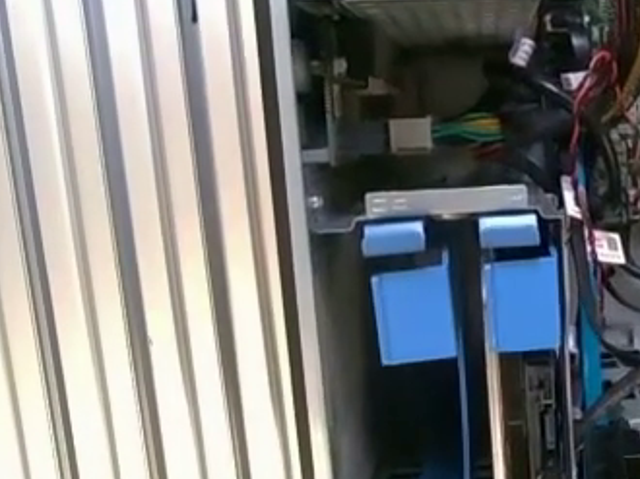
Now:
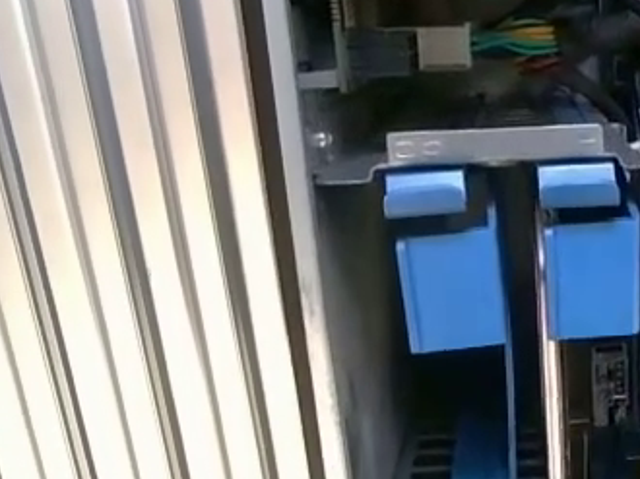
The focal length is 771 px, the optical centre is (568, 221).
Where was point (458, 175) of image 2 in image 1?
[419, 224]
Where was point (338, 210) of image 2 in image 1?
[327, 261]
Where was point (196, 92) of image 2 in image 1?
[201, 180]
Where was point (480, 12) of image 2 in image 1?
[442, 110]
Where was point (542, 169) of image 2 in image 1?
[482, 219]
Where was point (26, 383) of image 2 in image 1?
[32, 442]
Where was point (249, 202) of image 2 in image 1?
[242, 275]
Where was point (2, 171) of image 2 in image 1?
[28, 250]
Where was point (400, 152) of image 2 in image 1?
[375, 207]
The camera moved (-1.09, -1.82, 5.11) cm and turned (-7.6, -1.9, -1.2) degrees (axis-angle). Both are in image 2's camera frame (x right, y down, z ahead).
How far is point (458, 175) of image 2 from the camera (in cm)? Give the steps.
Match in image 1: (419, 224)
Lens distortion: small
Without the rotation = (419, 224) rotated by (7.6, 1.9, 1.2) degrees = (445, 119)
Parallax in y = 119 - 175 = -56 px
Pixels from centre = 119 - 221 = -102 px
Depth = (focal length · move down - pixels from centre · move ahead) / parallax = (771 · (-1.82) - (-102) · 5.11) / (-56) = (-1403.22 - (-521.22)) / (-56) = -882 / (-56) = 15.8 cm
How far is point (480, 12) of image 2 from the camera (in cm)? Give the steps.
Match in image 1: (442, 110)
Lens distortion: small
Without the rotation = (442, 110) rotated by (7.6, 1.9, 1.2) degrees = (468, 1)
Parallax in x = 468 - 480 = -12 px
Pixels from centre = 468 - 568 = -100 px
Depth = (focal length · move right - pixels from centre · move ahead) / parallax = (771 · (-1.09) - (-100) · 5.11) / (-12) = (-840.39 - (-511)) / (-12) = -329.39 / (-12) = 27.4 cm
